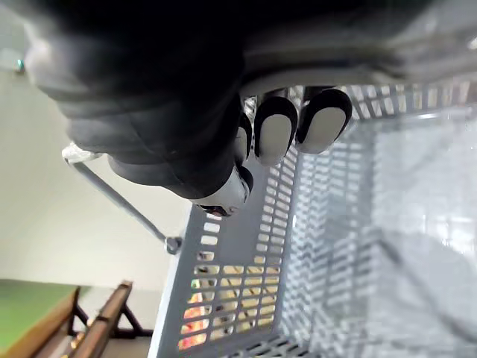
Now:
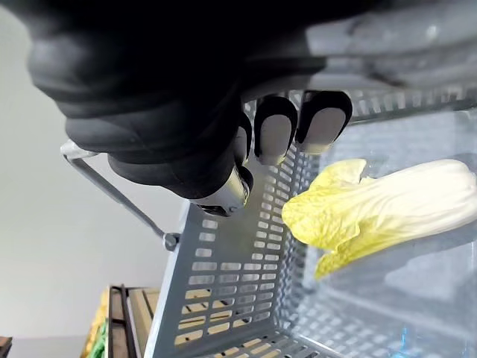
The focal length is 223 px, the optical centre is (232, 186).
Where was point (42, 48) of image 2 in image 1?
on the gripper
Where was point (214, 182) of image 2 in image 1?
on the gripper
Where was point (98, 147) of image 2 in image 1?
on the gripper
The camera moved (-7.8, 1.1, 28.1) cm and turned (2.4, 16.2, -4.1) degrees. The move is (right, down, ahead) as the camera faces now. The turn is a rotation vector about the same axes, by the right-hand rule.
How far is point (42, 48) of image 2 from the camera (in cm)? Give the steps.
Same point in image 1: it moves with the camera, so can't triangulate
Depth ≈ 3.9 cm
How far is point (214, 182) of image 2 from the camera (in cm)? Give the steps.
Same point in image 1: it moves with the camera, so can't triangulate
Depth ≈ 8.5 cm
